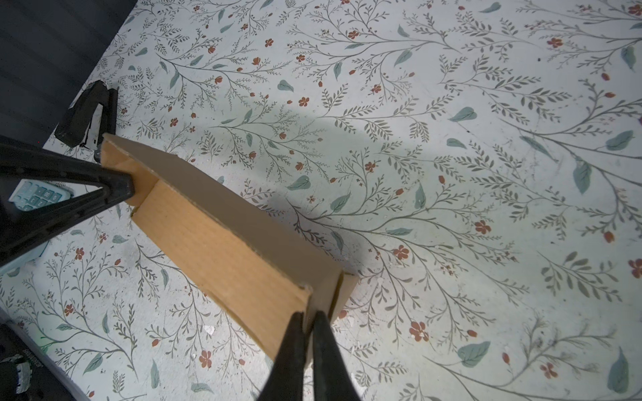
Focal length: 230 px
Looking at this photo, is the spot at x=228, y=378 farther from the camera than the spot at x=120, y=326?
=> No.
Estimate the distance that separates the spot at x=228, y=378 and the spot at x=553, y=218. I need it in centimeters.
=> The direct distance between the spot at x=228, y=378 and the spot at x=553, y=218 works out to 39.4 centimeters.
What distance is the spot at x=141, y=307 from the camera at in centimeters?
=> By my estimate, the spot at x=141, y=307 is 31.4 centimeters from the camera.
the depth at the spot at x=238, y=127 in centimeters?
=> From where the picture was taken, the spot at x=238, y=127 is about 36.3 centimeters away.
ok so the spot at x=553, y=218 and the spot at x=204, y=143, which one is further away from the camera in this shot
=> Between the spot at x=553, y=218 and the spot at x=204, y=143, the one lying at greater depth is the spot at x=204, y=143.
camera to the spot at x=50, y=252 distance pls
I need it in centimeters.
=> From where the picture was taken, the spot at x=50, y=252 is about 37.8 centimeters away.
